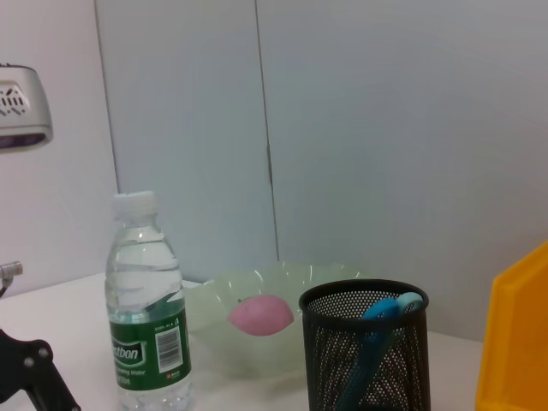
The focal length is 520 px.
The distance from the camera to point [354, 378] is 30.8 cm.
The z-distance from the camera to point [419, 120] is 50.9 cm.
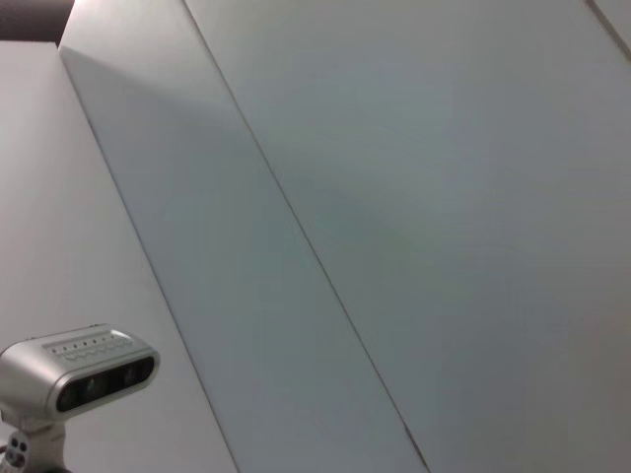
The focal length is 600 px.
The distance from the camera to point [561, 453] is 55.2 cm.
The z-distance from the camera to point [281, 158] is 75.0 cm.
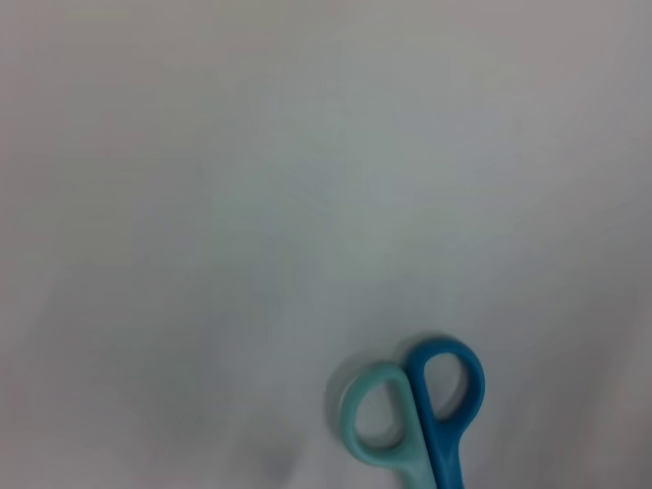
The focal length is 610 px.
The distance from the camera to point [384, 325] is 19.9 cm.
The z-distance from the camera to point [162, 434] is 18.2 cm.
